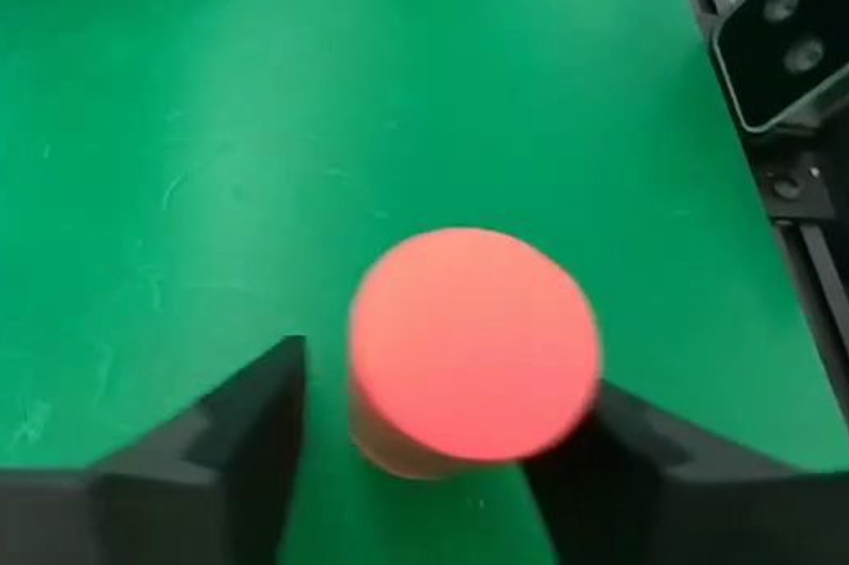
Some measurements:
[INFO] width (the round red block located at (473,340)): 1.3 inches
